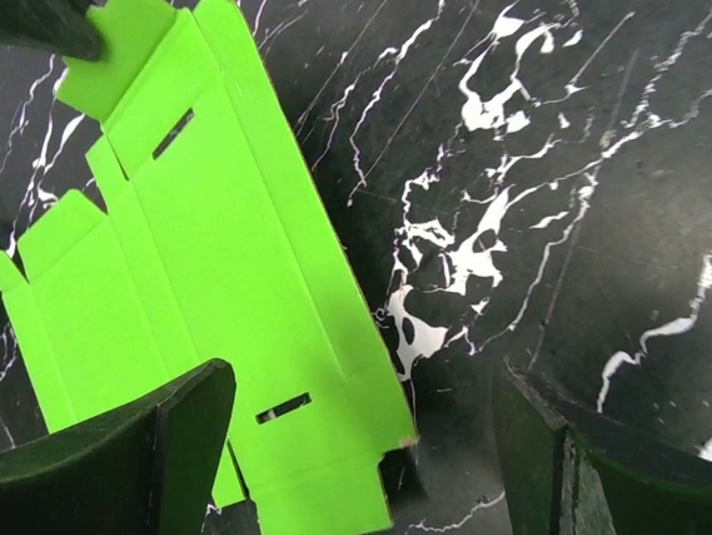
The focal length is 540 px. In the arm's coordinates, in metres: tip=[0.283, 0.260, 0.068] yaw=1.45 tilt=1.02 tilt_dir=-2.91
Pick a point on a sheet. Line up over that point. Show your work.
Sheet: at (218, 251)
Going straight down, the gripper lands at: (436, 362)
Gap right in the picture ~ -0.084 m
Gap up in the picture ~ 0.044 m
Picture right, in the arm's axes = (cos(yaw), sin(yaw)) = (cos(1.45), sin(1.45)) = (0.121, 0.993)
Picture up, in the arm's axes = (-sin(yaw), cos(yaw)) = (-0.993, 0.121)
Move = gap right * picture right + gap up * picture up = -0.084 * (0.121, 0.993) + 0.044 * (-0.993, 0.121) = (-0.054, -0.078) m
Target = tip + move = (0.283, 0.260) + (-0.054, -0.078) = (0.229, 0.182) m
Distance to move = sqrt((-0.054)**2 + (-0.078)**2) = 0.095 m
Already lined up (within 0.02 m)? 0.095 >= 0.02, so no
